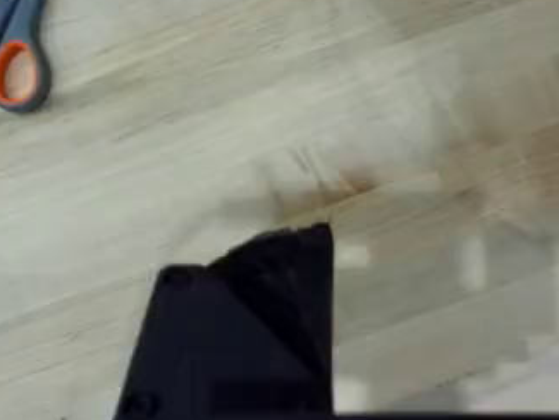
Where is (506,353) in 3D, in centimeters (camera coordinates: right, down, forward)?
(15.3, 9.7, 41.2)

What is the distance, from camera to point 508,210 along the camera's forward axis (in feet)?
1.37

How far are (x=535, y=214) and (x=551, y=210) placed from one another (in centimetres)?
1.1

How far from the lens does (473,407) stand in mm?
413

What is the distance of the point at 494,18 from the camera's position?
0.43 m

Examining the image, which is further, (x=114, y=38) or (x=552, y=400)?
(x=114, y=38)

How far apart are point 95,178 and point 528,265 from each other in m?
0.30

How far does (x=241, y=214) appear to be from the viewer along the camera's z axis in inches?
17.07

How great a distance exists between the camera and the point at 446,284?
16.49 inches

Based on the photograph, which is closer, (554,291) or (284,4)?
(554,291)

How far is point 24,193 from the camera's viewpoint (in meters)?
0.45

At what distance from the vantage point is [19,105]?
44.0 cm

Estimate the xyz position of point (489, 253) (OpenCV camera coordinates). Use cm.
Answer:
(14.3, 3.0, 41.8)

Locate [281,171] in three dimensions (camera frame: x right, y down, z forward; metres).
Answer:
(0.002, -0.027, 0.433)

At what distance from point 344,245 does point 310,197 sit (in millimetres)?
41

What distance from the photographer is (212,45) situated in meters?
0.44

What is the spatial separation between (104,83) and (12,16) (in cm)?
7.6

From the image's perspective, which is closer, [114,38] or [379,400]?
[379,400]

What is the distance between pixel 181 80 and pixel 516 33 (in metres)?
0.24

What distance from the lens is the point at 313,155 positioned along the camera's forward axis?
0.43 meters
